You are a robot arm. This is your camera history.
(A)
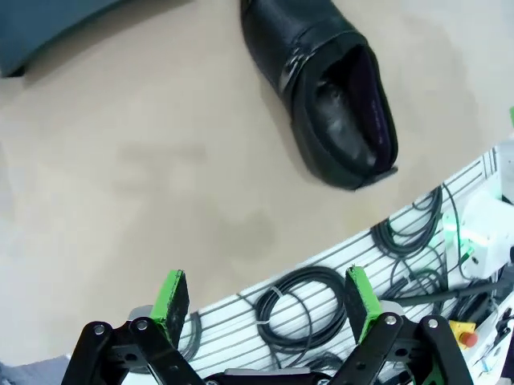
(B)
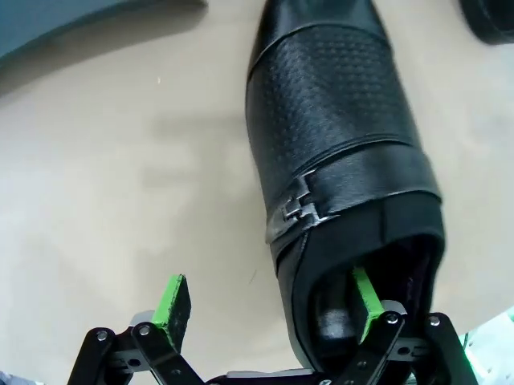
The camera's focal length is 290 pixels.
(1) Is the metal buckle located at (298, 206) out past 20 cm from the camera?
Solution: No.
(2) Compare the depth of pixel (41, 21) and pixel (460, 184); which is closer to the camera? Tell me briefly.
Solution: Pixel (41, 21), I think.
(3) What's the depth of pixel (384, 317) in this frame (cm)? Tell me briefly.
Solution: It's about 9.1 cm away.
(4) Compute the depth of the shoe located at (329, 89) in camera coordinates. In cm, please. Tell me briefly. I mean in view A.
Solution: Close to 24.7 cm.
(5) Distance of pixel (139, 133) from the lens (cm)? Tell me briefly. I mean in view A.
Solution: The depth is 26.6 cm.
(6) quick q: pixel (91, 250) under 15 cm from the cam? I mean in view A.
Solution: No.
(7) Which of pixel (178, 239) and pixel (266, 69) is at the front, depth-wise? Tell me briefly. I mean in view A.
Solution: It looks like pixel (266, 69) is nearer.
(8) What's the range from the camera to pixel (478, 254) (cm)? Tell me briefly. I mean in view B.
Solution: 20.7 cm.
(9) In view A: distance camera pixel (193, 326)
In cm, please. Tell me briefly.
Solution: 46.3 cm.
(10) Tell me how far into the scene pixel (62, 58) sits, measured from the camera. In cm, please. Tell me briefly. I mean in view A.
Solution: Maybe 23.3 cm.
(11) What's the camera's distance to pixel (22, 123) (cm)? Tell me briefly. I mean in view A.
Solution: Pixel (22, 123) sits about 23.6 cm away.
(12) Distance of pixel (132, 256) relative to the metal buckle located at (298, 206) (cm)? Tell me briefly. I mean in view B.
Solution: Approximately 13.9 cm.
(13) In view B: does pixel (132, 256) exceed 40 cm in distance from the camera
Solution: No.
